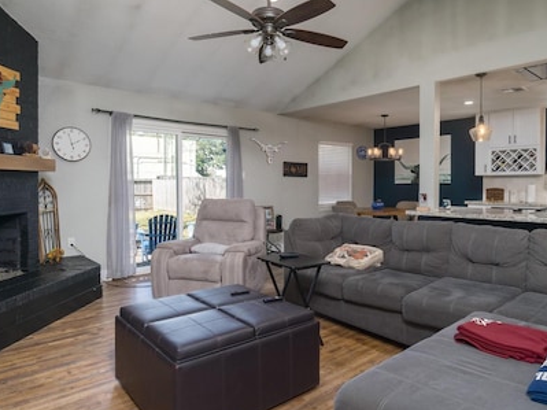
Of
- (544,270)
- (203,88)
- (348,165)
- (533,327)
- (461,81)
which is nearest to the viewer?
(533,327)

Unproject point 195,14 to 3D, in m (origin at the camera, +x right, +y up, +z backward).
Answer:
(-0.82, 2.05, -4.24)

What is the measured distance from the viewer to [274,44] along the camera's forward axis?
2894 millimetres

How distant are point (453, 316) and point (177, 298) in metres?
1.80

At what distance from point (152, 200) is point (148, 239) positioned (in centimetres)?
54

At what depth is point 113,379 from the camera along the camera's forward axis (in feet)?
9.14

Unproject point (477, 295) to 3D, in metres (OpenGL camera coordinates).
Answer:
(1.40, -0.61, -2.70)

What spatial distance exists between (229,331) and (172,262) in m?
2.20

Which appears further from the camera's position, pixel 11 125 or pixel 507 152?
pixel 507 152

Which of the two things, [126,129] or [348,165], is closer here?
[126,129]

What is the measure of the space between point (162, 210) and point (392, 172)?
5.14 meters

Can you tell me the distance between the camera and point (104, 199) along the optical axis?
5.35 metres

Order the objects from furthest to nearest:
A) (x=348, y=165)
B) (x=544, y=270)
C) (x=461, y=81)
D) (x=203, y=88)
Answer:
(x=348, y=165), (x=203, y=88), (x=461, y=81), (x=544, y=270)

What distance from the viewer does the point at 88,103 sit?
5182mm

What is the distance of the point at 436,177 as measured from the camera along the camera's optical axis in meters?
4.27

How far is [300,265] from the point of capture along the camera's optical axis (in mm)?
3047

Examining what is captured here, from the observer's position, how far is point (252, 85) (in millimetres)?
5872

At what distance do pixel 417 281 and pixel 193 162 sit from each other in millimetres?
4026

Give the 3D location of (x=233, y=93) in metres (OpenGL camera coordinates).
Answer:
(-0.58, 1.69, -6.01)

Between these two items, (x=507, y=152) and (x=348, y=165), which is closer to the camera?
(x=507, y=152)

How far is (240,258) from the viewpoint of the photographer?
396 cm

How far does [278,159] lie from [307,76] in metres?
1.74

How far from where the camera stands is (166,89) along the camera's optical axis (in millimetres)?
5560
